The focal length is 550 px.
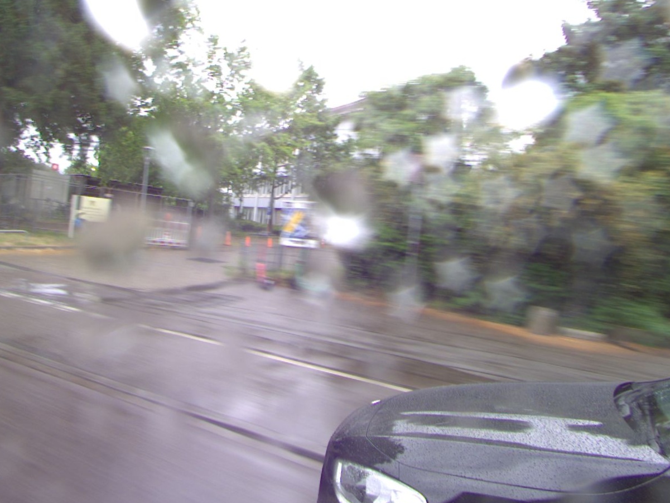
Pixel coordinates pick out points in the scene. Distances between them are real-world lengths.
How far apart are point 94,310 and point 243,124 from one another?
29.6 metres

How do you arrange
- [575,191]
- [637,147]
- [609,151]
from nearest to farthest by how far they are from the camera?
1. [575,191]
2. [637,147]
3. [609,151]

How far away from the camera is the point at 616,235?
9.72 meters

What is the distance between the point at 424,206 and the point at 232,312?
179 inches

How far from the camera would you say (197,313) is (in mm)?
8916

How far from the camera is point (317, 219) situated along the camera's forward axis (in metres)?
12.6

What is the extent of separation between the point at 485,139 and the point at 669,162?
10.5 ft

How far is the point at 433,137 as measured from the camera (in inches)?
504

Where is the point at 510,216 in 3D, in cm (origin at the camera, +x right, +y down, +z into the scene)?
(322, -63, 1068)

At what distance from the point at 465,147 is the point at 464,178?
2508 mm

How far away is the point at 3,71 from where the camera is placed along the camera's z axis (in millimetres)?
14924

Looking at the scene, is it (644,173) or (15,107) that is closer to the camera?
(644,173)

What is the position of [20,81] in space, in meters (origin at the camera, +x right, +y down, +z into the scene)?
(-10.17, -5.27, 16.72)

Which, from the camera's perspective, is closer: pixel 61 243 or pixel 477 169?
pixel 477 169

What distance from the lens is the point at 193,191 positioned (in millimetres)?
31880

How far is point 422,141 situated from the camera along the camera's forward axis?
12657mm

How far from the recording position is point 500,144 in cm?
1218

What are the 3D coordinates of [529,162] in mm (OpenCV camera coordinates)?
(3611, -1612, 10790)

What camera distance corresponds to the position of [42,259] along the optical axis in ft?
46.4

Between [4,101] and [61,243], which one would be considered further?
[61,243]

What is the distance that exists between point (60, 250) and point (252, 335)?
11296mm

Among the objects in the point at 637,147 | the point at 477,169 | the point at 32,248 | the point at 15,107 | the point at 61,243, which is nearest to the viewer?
the point at 637,147

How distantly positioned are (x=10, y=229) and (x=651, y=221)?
58.7 ft
